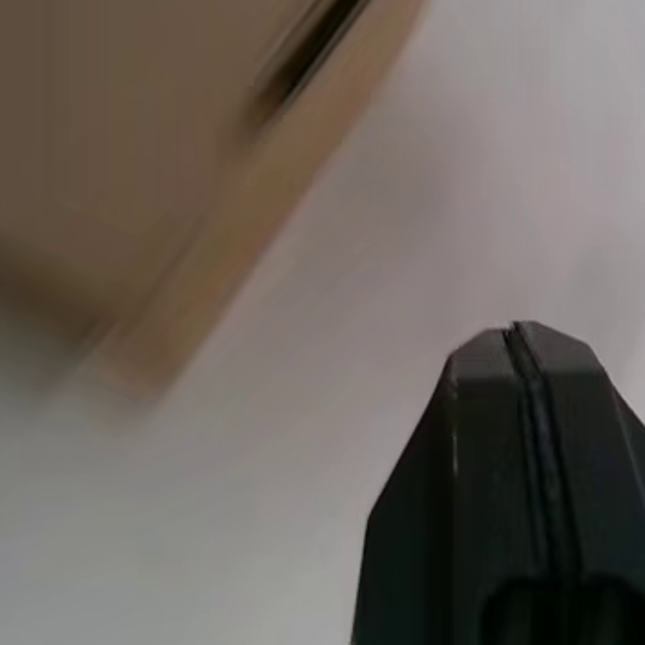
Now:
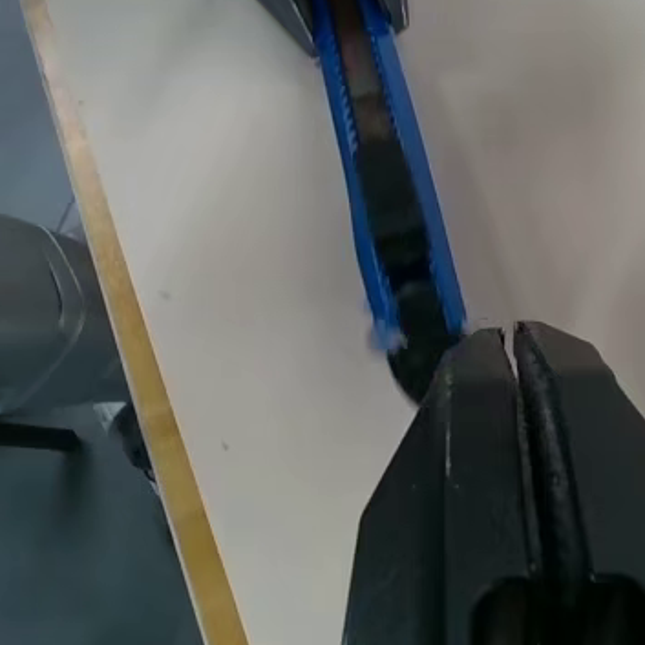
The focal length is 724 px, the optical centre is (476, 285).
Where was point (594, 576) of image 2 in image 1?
on the gripper
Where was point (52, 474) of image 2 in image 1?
out of view
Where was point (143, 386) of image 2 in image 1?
out of view
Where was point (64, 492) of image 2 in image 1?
out of view
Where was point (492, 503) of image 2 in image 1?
on the gripper
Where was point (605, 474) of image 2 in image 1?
on the gripper
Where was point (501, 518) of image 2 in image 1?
on the gripper
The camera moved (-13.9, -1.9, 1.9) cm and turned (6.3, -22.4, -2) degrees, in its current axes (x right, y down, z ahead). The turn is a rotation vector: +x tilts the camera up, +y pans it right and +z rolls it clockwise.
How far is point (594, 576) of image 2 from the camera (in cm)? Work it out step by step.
In image 1: it moves with the camera, so can't triangulate
Depth ≈ 5.7 cm
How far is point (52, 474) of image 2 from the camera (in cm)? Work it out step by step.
In image 1: out of view, so can't triangulate
Depth ≈ 86.5 cm
